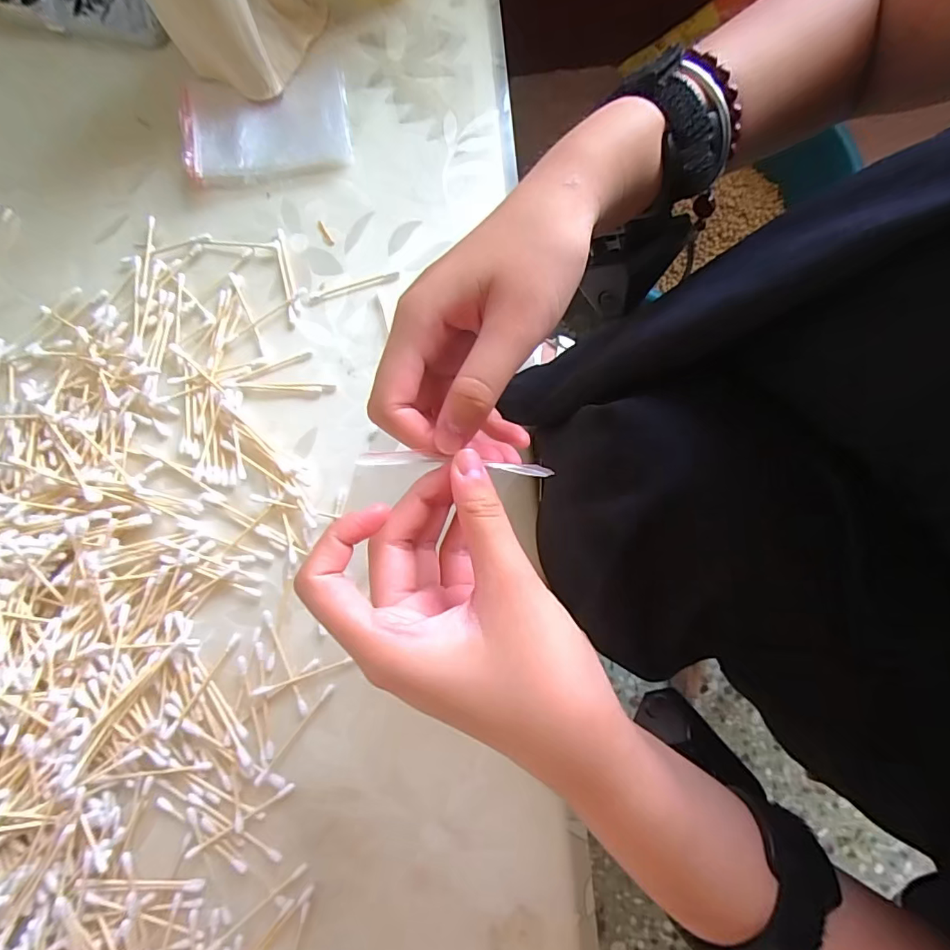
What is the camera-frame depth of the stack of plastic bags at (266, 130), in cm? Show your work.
Edges: (181, 139), (348, 112)
Actual size across the view ≈ 12.9 cm
Apparent size = √((348 - 181)² + (139 - 112)²) = 169 px
Focal length ≈ 510 px
Depth = focal length × actual size / apparent size = 510 × 12.9 / 169 = 38.9 cm
